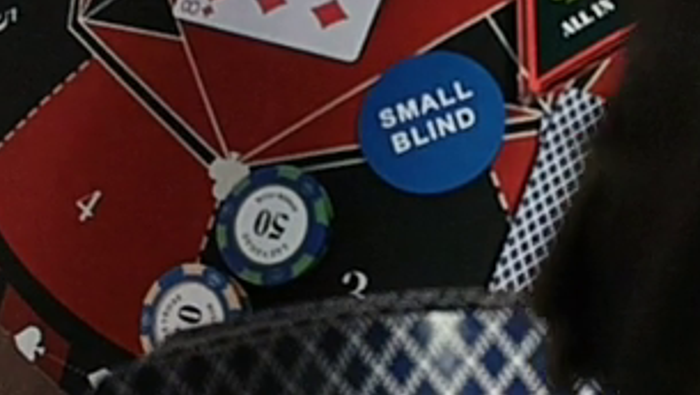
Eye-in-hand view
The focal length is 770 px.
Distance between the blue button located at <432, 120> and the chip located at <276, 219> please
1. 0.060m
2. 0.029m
1. 0.060m
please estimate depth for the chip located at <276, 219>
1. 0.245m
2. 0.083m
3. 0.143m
1. 0.245m
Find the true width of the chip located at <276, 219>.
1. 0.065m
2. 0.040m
2. 0.040m
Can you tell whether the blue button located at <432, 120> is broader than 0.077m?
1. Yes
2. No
2. No
